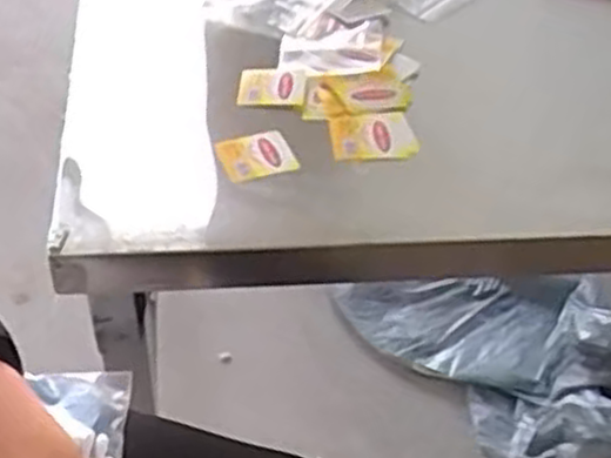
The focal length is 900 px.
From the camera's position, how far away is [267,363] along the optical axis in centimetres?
100.5

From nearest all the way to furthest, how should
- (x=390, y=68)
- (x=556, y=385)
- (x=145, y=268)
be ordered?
(x=145, y=268), (x=390, y=68), (x=556, y=385)

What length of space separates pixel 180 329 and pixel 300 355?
136 mm

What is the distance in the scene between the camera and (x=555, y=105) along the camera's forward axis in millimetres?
660

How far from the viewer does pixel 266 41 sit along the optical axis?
2.124 ft

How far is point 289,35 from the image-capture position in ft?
2.082

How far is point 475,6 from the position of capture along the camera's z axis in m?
0.686

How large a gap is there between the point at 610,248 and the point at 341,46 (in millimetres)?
219

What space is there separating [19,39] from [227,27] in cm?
100.2

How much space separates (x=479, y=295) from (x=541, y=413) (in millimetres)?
153

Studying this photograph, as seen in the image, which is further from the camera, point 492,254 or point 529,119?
point 529,119

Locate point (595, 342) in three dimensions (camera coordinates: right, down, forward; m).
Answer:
(0.284, 0.114, 0.964)

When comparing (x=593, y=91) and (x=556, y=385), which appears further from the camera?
(x=556, y=385)

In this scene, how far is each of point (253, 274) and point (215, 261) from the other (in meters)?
0.024

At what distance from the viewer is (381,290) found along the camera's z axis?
1074 mm

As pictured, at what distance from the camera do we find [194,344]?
100.0cm

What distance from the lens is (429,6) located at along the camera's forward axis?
67.7cm

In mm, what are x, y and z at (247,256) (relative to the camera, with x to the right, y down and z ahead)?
(-33, 15, 498)

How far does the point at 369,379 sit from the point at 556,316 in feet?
0.704

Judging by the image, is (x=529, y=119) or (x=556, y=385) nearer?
(x=529, y=119)

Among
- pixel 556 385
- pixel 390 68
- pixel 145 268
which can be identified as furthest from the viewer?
pixel 556 385

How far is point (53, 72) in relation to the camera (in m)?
1.456

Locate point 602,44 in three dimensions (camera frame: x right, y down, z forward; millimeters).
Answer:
(204, -131, 675)
